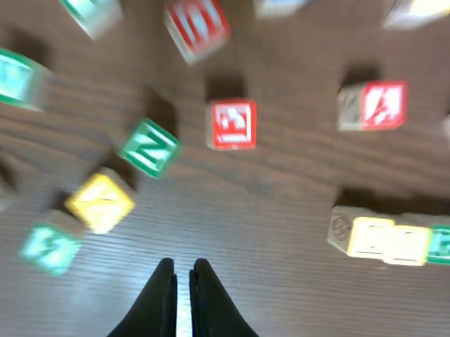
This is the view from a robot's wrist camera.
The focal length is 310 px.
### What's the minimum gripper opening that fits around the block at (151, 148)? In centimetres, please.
3.1

